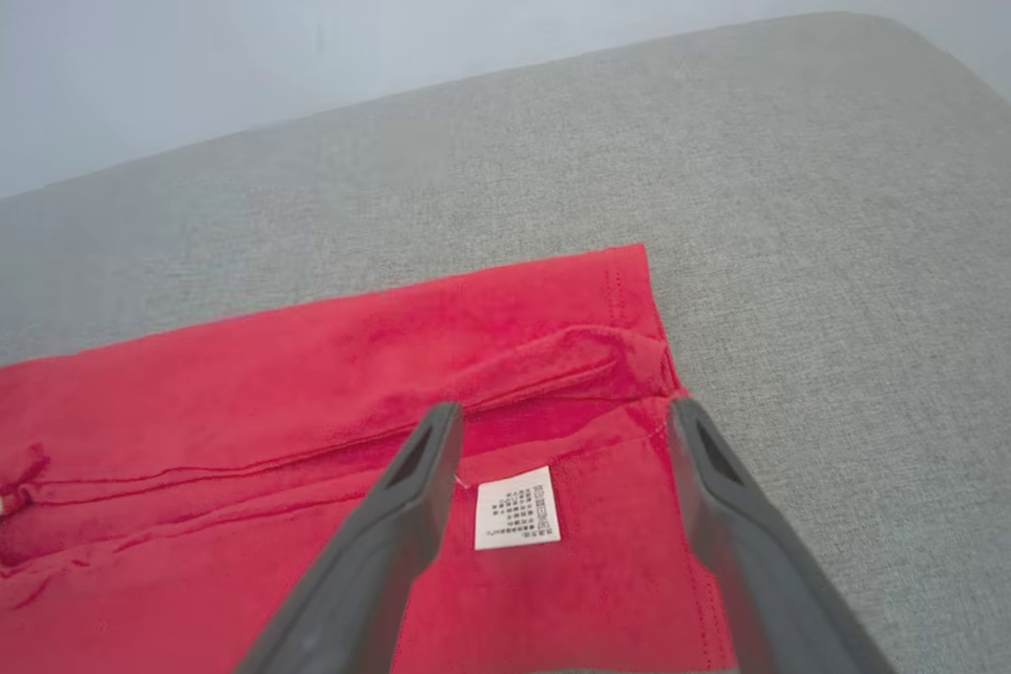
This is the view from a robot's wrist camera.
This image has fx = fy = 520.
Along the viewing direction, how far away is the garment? 21.1 centimeters
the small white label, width 2.7 centimeters
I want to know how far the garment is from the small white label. 11.3 centimeters
